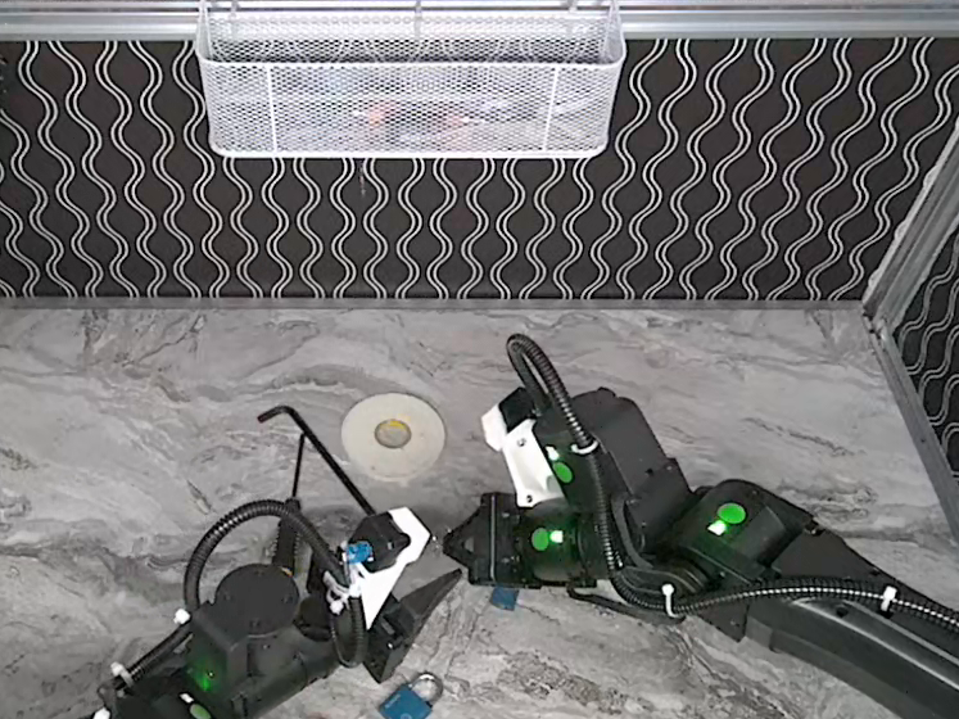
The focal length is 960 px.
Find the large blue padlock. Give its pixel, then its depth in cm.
(411, 704), 88.9 cm
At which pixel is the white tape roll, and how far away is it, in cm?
(394, 438), 108.8 cm
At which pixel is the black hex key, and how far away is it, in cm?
(284, 410), 111.7 cm
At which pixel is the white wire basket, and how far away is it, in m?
(457, 78), 0.617 m
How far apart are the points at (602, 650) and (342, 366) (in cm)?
45.2
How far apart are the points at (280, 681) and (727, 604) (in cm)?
31.3
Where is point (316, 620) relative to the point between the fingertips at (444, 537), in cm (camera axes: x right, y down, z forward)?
-9.9, 5.1, -7.5
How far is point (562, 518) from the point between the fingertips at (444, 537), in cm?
14.4
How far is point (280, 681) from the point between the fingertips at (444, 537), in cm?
17.9
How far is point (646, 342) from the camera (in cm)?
118.6
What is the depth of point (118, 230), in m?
1.19
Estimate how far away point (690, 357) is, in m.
1.17
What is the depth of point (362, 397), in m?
1.12
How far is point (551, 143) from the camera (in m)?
0.93
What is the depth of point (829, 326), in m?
1.21
